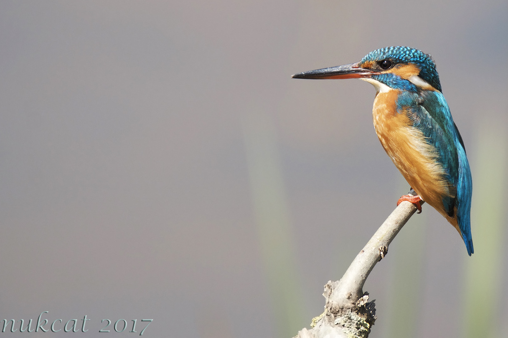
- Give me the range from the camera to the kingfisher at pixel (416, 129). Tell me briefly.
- Seen from the camera, the kingfisher at pixel (416, 129) lies at a depth of 38.3 centimetres.
